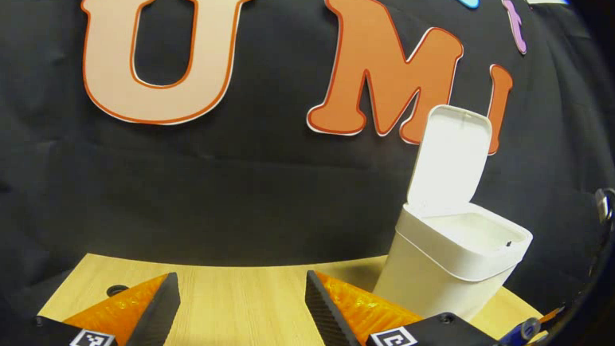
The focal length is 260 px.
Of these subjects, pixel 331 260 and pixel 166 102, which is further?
pixel 331 260

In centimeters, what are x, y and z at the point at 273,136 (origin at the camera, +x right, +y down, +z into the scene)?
(-6.0, -7.4, 45.2)

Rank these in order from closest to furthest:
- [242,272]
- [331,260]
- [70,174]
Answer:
[70,174]
[242,272]
[331,260]

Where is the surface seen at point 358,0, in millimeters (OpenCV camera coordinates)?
(122, -354, 369)

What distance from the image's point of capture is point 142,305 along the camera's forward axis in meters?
0.087

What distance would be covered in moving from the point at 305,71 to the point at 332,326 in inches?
16.41

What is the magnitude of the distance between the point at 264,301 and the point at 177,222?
0.286 metres

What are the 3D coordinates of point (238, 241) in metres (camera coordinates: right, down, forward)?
(-0.152, 0.182, 0.552)

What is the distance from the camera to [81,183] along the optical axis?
374 millimetres

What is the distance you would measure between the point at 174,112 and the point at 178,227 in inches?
11.40

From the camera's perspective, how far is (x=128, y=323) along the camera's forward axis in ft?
0.229

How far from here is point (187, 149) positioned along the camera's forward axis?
0.417 m

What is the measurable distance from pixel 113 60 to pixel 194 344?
0.604 meters

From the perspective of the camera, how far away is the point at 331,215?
0.581 m

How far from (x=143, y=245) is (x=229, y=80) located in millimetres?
470

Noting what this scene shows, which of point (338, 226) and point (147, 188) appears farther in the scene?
point (338, 226)

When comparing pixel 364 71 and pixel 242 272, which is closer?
pixel 364 71

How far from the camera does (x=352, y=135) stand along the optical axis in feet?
1.623

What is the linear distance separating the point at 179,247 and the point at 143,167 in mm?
245

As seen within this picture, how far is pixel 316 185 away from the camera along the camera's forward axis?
1.732 feet

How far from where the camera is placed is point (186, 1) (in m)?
0.293

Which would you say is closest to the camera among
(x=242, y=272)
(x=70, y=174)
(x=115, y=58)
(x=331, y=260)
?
(x=115, y=58)

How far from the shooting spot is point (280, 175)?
1.623 ft
